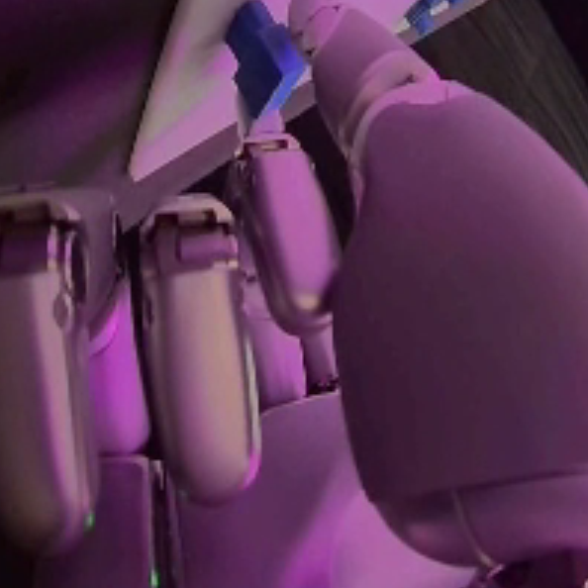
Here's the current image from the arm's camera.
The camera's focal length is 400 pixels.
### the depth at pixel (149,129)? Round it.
I'd estimate 6 in.

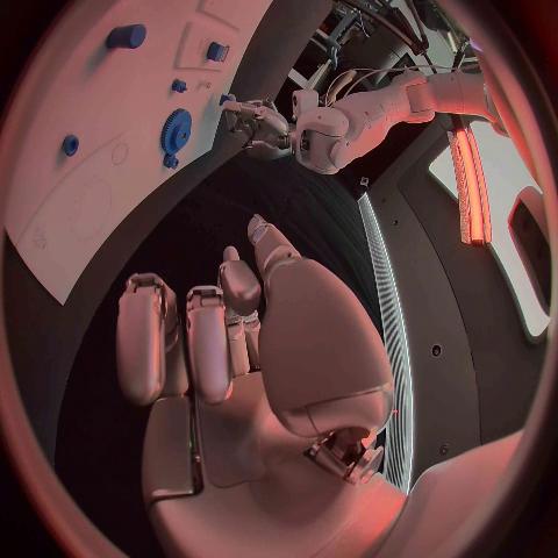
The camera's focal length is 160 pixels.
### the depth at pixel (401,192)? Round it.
I'd estimate 69 in.

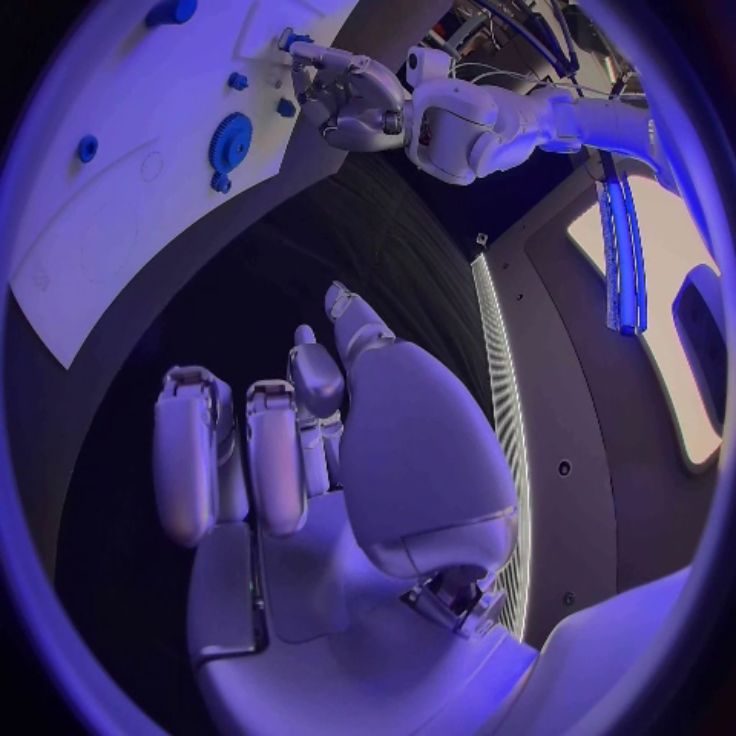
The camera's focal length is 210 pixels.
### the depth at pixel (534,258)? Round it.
I'd estimate 67 in.

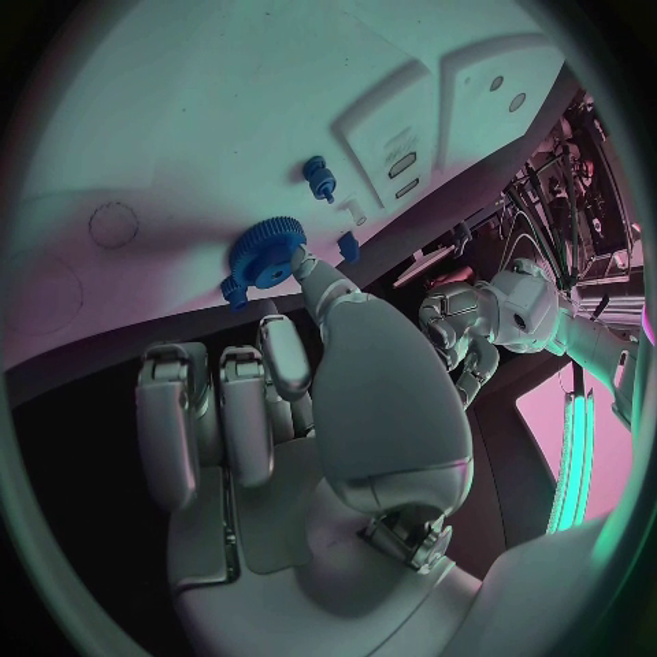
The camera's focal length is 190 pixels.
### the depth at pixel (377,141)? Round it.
I'd estimate 3 in.

